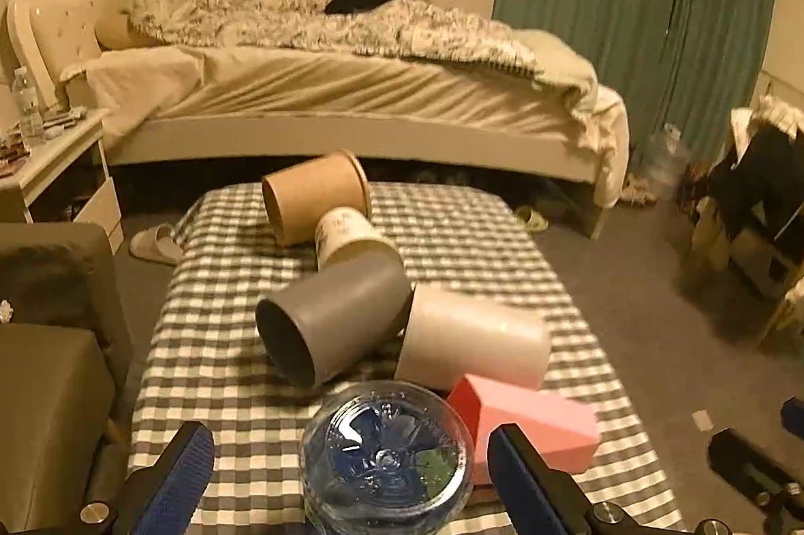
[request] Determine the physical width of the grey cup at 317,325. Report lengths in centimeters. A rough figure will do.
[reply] 7
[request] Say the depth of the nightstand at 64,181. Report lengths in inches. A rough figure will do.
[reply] 40
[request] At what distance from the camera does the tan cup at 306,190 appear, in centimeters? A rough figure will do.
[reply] 38
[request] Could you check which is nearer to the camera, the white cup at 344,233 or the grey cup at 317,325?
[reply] grey cup
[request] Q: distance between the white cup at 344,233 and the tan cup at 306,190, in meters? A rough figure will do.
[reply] 0.08
